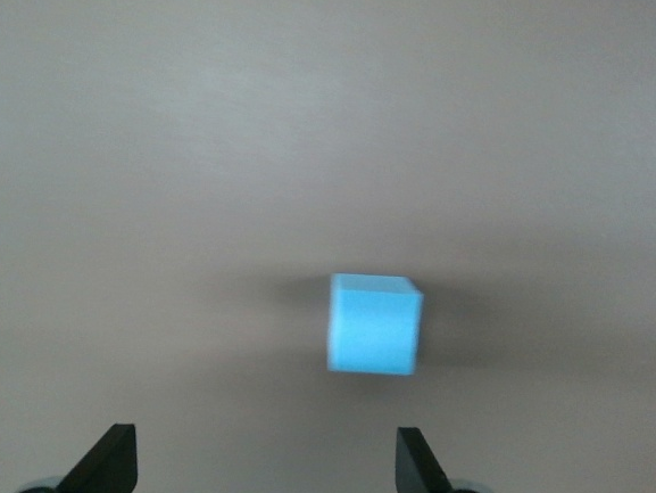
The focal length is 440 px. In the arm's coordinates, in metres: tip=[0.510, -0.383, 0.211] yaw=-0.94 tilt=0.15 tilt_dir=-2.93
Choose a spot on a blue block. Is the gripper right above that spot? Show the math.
Blue block: at (374, 309)
Spot straight below the gripper: (298, 285)
Gap right in the picture: about 0.056 m
Gap up in the picture: about 0.002 m
Picture right, in the arm's axes = (cos(yaw), sin(yaw)) = (cos(-0.94), sin(-0.94)) = (0.590, -0.808)
Picture up, in the arm's axes = (-sin(yaw), cos(yaw)) = (0.808, 0.590)
Move = gap right * picture right + gap up * picture up = 0.056 * (0.590, -0.808) + 0.002 * (0.808, 0.590) = (0.035, -0.044) m
Target = tip + move = (0.510, -0.383) + (0.035, -0.044) = (0.545, -0.427) m
Distance to move = sqrt(0.035^2 + (-0.044)^2) = 0.056 m
Lined up (within 0.02 m)? 0.056 >= 0.02, so no
